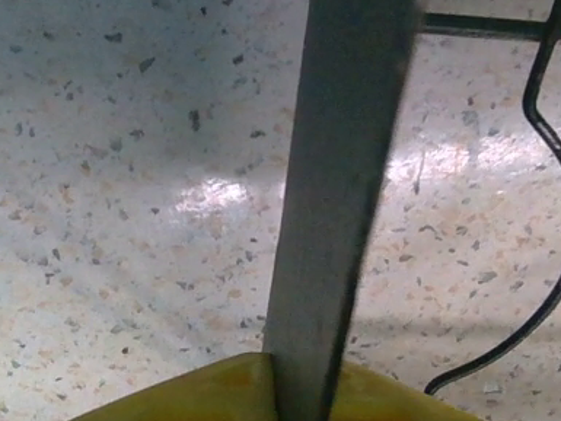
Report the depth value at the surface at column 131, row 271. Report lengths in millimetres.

about 131mm

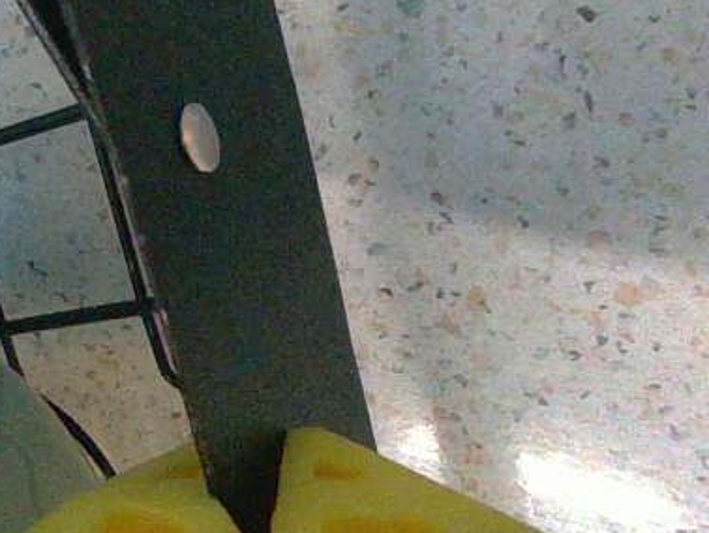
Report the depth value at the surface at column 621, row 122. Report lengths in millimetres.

about 118mm

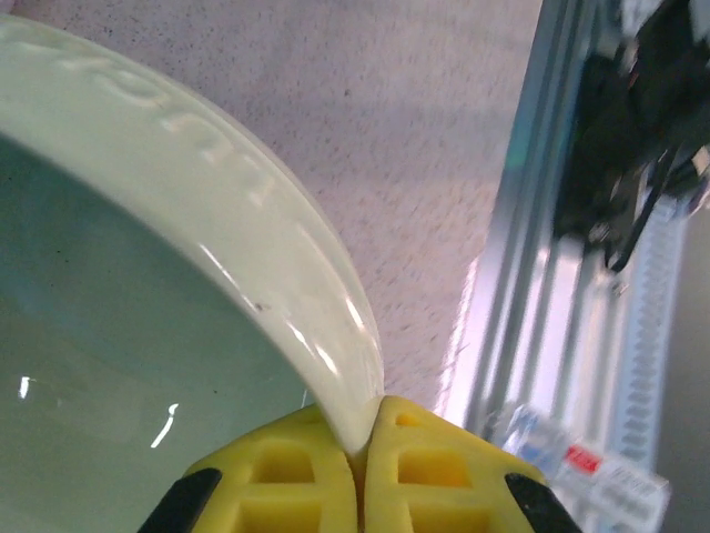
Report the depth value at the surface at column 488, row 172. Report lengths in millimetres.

about 379mm

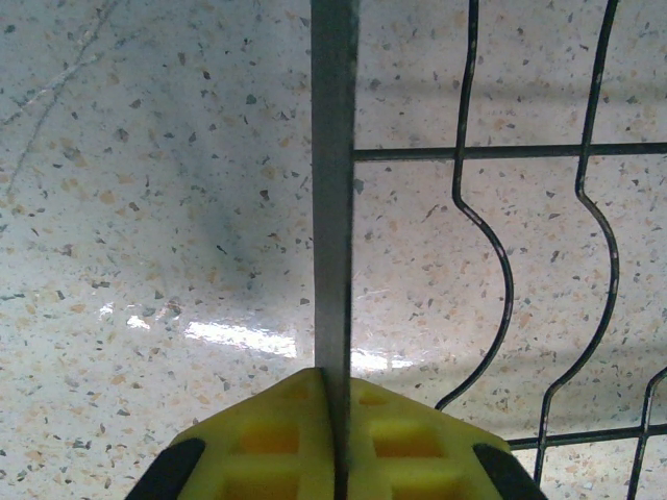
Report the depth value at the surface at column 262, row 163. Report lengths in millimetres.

about 116mm

